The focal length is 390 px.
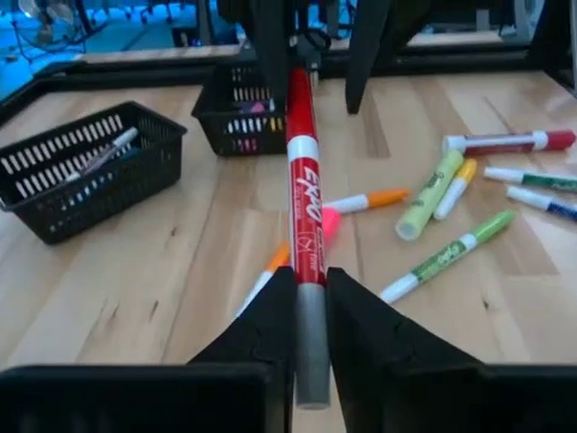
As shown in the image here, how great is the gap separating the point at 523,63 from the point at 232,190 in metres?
0.444

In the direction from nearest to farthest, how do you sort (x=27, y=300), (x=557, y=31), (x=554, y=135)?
(x=27, y=300) → (x=554, y=135) → (x=557, y=31)

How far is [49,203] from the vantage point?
289 mm

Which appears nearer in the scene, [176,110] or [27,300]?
[27,300]

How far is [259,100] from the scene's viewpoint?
19.24 inches

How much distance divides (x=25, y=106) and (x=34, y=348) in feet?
1.462

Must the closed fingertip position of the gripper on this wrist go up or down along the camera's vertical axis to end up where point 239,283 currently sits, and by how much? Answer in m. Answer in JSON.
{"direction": "down", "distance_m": 0.026}

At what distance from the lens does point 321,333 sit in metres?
0.095

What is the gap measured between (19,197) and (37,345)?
174 millimetres

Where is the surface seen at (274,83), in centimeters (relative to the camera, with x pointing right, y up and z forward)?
(-0.5, 5.1, 15.0)

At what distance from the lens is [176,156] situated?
0.350 m

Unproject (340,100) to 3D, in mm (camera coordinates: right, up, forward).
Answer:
(66, 146, 495)

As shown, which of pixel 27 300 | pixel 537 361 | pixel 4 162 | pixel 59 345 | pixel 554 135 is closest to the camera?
pixel 537 361

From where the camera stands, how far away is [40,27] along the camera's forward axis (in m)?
3.651

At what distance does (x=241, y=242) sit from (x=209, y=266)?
0.032 meters

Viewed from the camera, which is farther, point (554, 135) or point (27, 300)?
point (554, 135)

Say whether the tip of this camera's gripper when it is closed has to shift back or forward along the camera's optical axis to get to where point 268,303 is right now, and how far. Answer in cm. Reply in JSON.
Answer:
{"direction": "back", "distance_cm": 2.8}

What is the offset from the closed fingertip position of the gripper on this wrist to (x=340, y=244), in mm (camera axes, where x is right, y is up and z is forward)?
(32, -1, 185)

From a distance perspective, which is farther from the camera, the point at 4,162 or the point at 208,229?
the point at 4,162

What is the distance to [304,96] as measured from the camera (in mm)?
149

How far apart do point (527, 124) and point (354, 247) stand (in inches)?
10.75

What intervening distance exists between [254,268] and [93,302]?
114 millimetres

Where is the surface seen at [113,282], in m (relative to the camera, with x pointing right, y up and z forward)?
(-0.127, -0.048, 0.278)

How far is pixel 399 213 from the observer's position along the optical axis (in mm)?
319

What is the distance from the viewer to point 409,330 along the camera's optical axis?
71 mm

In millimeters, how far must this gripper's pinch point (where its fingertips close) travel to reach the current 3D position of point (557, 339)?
194

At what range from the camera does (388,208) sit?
0.325 meters
